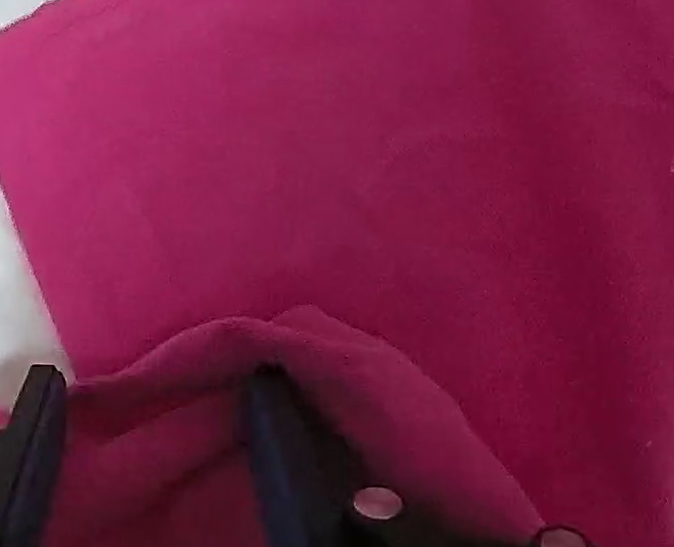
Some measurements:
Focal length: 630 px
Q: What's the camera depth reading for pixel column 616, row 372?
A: around 0.117m
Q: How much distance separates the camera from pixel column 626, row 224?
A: around 0.121m
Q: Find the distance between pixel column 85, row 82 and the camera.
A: around 0.155m
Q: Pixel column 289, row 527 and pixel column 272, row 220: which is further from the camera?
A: pixel column 272, row 220
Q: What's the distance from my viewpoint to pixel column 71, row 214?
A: around 0.146m
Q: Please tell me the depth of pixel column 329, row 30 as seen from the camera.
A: around 0.145m
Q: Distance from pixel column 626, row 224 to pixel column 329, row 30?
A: around 0.082m
